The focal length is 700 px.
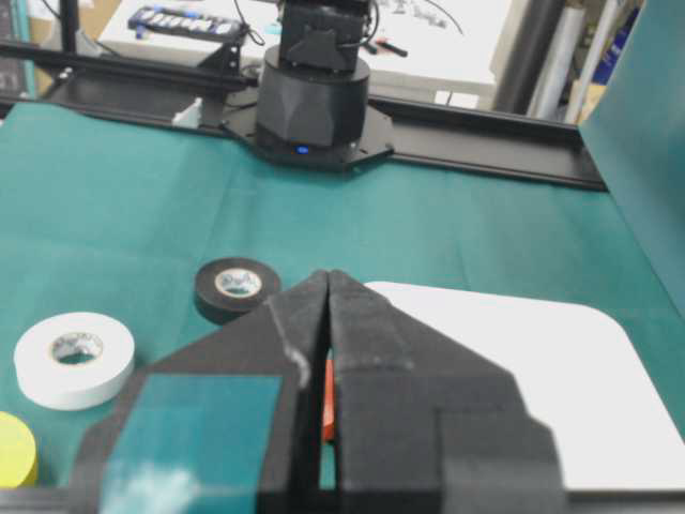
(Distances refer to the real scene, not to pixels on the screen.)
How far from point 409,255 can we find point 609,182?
34.8cm

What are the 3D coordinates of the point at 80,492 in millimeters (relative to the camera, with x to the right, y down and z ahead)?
(-29, 25, 79)

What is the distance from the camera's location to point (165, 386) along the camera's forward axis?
8.6 cm

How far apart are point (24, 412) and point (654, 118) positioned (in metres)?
0.70

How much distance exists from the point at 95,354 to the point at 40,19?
238.2 centimetres

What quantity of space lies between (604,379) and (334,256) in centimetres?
25.6

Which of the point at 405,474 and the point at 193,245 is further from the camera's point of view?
the point at 193,245

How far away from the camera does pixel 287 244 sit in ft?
2.14

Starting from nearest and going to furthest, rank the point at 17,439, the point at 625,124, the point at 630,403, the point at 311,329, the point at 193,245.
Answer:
the point at 311,329
the point at 17,439
the point at 630,403
the point at 193,245
the point at 625,124

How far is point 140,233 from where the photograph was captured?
0.63 meters

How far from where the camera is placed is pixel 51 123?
775mm

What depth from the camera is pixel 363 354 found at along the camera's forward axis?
10.2cm

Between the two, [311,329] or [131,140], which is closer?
[311,329]

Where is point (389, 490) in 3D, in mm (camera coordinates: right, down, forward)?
(6, 25, 79)

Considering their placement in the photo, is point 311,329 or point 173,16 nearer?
point 311,329

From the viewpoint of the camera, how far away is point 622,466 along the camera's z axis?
0.48 meters

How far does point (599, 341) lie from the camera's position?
1.810 feet

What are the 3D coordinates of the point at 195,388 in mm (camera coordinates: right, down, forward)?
(-18, 15, 85)

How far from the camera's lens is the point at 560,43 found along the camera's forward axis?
121.19 inches

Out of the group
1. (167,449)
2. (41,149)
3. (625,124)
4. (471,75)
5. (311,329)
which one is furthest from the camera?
(471,75)

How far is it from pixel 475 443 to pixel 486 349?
0.50 metres

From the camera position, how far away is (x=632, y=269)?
71.9 cm

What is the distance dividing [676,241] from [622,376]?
23.4cm
